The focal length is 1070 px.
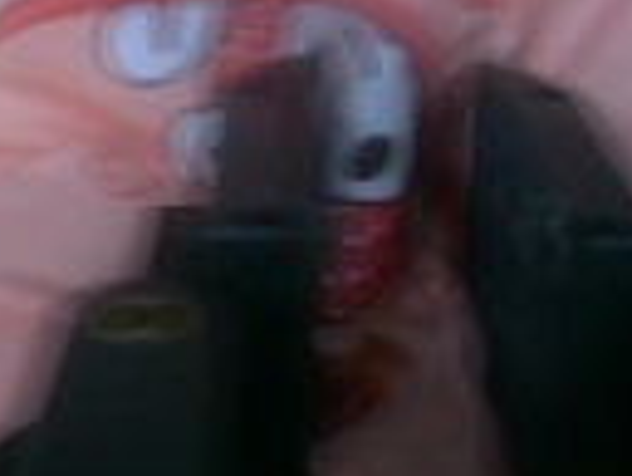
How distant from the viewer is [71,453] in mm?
61

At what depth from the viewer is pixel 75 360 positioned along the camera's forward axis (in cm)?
6.8

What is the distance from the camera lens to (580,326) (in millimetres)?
77

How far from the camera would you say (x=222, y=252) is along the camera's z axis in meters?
0.08

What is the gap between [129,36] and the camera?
0.11 m

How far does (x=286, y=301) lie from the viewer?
0.08 m

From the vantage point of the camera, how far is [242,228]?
77 millimetres

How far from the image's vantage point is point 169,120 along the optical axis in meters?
0.11
